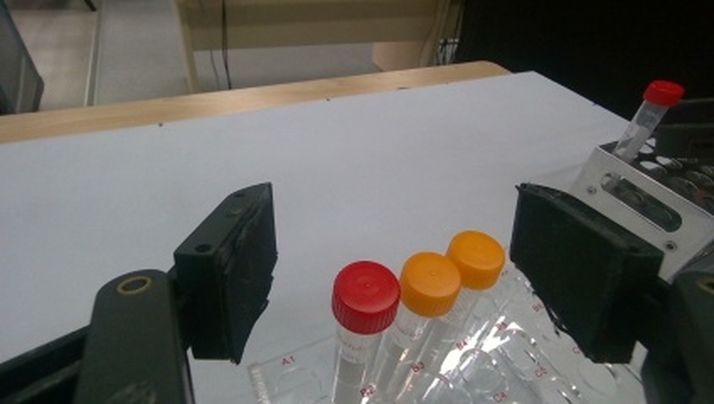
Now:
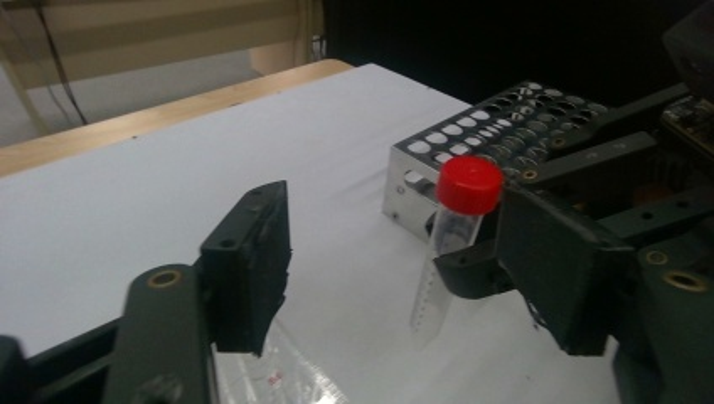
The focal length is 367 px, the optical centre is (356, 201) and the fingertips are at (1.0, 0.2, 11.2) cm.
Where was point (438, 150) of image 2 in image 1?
[642, 158]
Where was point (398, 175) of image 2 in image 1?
[593, 176]
